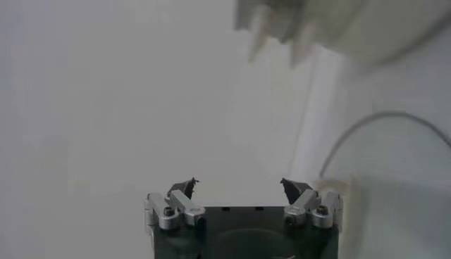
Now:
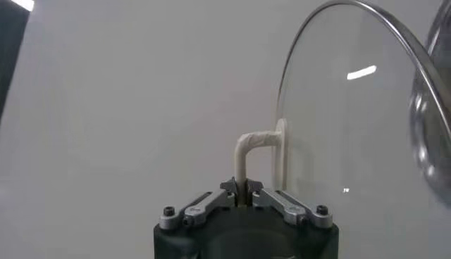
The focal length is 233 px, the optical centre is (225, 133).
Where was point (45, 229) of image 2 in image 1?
out of view
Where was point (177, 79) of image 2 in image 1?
out of view
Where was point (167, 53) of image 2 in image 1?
out of view
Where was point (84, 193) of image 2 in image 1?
out of view
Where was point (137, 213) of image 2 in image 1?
[11, 91]
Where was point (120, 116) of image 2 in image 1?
out of view
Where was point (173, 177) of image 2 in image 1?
[54, 58]
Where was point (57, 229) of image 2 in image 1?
out of view
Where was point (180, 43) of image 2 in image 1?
out of view
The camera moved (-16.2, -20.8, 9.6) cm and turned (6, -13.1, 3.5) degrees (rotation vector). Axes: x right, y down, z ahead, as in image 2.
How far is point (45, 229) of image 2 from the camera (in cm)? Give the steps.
Match in image 1: out of view, so can't triangulate
Depth ≈ 64.2 cm
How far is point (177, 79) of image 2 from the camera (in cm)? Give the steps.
Match in image 1: out of view, so can't triangulate
Depth ≈ 62.3 cm
